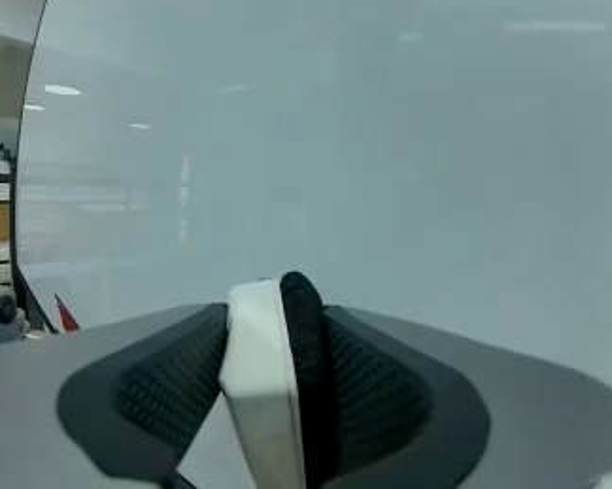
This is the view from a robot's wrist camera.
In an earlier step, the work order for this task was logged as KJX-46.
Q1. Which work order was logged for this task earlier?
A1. KJX-46

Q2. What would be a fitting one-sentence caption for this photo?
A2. A gripper holds a white and black object in front of a glossy, pale surface.

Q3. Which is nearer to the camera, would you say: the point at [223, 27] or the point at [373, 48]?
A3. the point at [373, 48]

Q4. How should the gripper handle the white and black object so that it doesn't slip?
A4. Keep a firm, even grip on both sides.

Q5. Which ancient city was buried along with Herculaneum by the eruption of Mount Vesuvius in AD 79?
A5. Pompeii was buried along with Herculaneum by that eruption.

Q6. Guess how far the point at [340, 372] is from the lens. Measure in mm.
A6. 102 mm

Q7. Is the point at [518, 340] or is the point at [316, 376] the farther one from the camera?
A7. the point at [518, 340]

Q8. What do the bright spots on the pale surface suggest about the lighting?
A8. Overhead lights are reflecting off it.

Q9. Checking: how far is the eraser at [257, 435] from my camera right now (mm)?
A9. 101 mm

